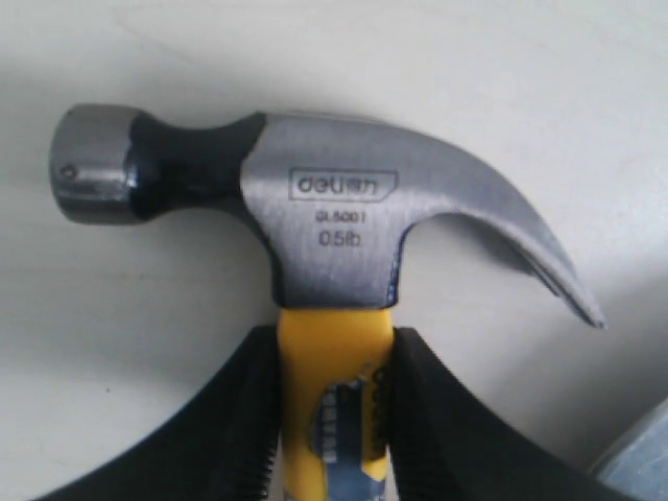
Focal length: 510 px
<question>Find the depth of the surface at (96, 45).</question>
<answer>Around 107 mm.</answer>
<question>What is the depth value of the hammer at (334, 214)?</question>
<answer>Close to 95 mm.</answer>
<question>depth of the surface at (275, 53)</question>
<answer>Approximately 111 mm.</answer>
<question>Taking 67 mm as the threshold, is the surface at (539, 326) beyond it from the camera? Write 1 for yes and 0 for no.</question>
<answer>1</answer>
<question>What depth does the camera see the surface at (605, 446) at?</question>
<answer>139 mm.</answer>
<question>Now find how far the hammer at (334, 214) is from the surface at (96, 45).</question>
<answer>Looks like 62 mm.</answer>
